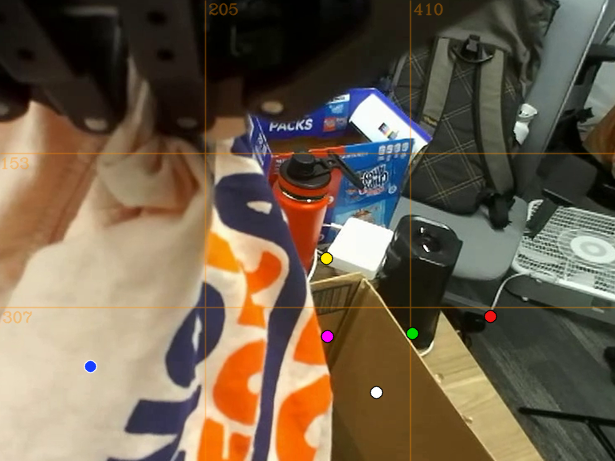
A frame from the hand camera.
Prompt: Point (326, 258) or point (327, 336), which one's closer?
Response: Checking point (327, 336) against point (326, 258), the one with less depth is point (327, 336).

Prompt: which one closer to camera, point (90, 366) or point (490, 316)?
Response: Between point (90, 366) and point (490, 316), the one closer to the camera is point (90, 366).

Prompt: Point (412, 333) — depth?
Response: Point (412, 333) has a depth from the camera of 90.6 cm.

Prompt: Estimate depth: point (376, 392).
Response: Relative to the camera, point (376, 392) sits at a depth of 63.0 cm.

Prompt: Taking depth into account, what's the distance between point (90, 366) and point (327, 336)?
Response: From point (90, 366) to point (327, 336) it is 53.3 cm.

